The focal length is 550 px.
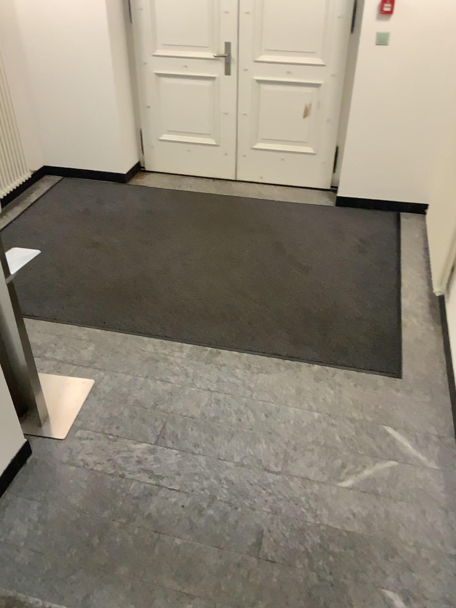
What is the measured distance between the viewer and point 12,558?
211cm

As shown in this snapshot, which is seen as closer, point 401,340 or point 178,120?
point 401,340

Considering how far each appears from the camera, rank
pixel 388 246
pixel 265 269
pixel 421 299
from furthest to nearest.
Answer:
pixel 388 246 > pixel 265 269 > pixel 421 299

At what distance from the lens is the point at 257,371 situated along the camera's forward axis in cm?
299

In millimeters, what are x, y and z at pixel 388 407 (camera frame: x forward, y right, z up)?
(2763, 809, -521)

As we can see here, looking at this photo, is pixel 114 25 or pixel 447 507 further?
pixel 114 25

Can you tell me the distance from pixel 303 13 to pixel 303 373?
2769 mm

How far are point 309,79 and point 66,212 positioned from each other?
222cm

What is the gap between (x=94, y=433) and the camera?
264cm

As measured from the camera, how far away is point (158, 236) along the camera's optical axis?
4196 mm

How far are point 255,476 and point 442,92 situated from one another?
2989 mm

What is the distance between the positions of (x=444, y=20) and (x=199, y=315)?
2557mm

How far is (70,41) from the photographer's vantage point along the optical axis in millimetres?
4305

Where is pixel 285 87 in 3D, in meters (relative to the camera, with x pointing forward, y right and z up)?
(4.38, 0.47, 1.74)

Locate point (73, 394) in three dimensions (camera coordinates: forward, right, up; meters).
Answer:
(2.82, -0.80, -0.47)

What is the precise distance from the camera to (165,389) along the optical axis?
289 cm

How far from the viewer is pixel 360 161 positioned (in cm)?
431

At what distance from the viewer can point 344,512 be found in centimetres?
228

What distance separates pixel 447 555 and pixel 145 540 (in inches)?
46.4

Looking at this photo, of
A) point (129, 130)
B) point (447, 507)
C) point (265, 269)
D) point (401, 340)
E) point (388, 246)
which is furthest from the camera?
point (129, 130)

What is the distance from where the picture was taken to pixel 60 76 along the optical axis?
4509mm

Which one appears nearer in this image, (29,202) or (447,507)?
(447,507)

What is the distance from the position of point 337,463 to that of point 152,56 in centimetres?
360
